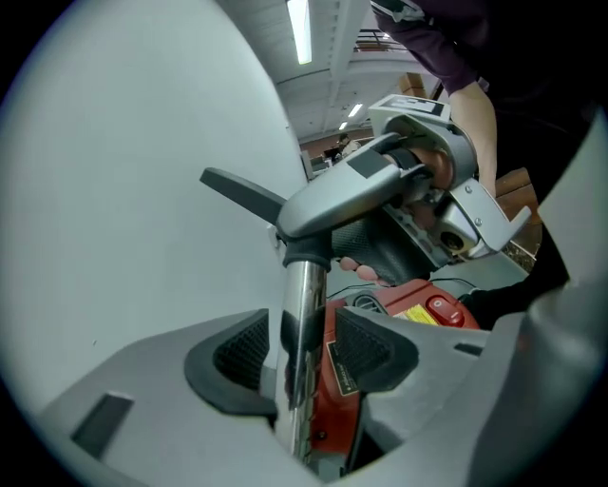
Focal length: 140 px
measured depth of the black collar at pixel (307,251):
122 millimetres
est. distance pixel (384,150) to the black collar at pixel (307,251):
113 millimetres
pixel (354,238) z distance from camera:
137 millimetres
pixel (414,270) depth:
120 millimetres
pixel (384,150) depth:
105 millimetres
